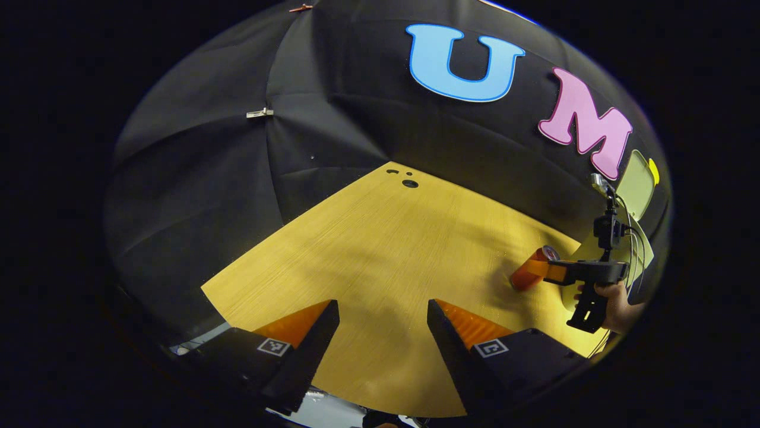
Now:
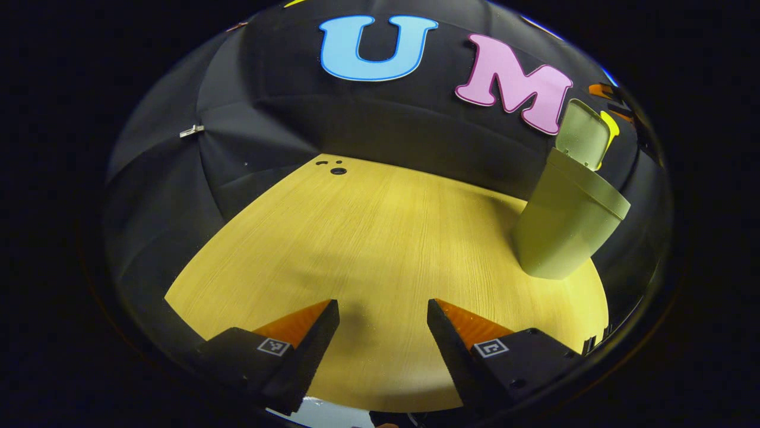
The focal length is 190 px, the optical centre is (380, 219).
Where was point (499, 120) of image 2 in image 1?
[571, 160]
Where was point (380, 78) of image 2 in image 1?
[471, 98]
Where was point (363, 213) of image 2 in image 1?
[437, 232]
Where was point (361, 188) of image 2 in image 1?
[434, 205]
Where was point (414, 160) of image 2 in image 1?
[485, 184]
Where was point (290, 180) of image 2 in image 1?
[361, 184]
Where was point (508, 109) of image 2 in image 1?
[581, 150]
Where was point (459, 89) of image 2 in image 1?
[542, 124]
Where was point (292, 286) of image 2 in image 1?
[366, 299]
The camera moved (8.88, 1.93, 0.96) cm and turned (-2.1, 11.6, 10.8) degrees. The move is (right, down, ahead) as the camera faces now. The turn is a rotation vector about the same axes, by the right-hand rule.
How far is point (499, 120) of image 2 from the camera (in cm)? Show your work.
In image 1: (571, 160)
Lens distortion: too large to triangulate
Depth by eye: about 40.6 cm
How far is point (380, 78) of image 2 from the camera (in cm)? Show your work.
In image 1: (471, 98)
Lens distortion: too large to triangulate
Depth by eye: about 39.0 cm
